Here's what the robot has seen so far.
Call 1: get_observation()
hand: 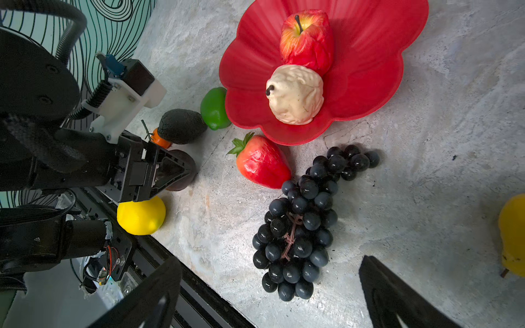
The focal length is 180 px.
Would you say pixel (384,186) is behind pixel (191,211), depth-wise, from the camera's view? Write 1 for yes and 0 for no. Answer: 0
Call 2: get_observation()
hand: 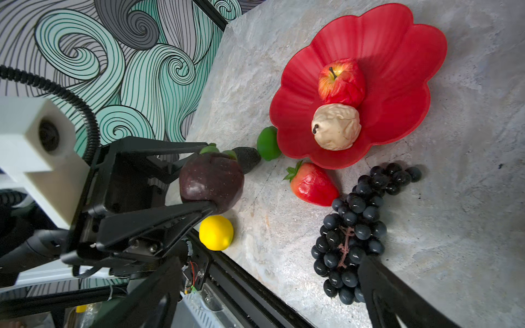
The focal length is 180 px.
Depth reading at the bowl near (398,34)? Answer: ~27 cm.
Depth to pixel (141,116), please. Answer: ~63 cm.
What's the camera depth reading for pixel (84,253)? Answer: ~13 cm.
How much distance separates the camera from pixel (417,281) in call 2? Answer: ~21 cm.
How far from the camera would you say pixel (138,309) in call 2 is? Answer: ~6 cm.
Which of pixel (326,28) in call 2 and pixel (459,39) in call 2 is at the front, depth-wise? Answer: Pixel (459,39) in call 2.
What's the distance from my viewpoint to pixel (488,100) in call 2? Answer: ~21 cm.
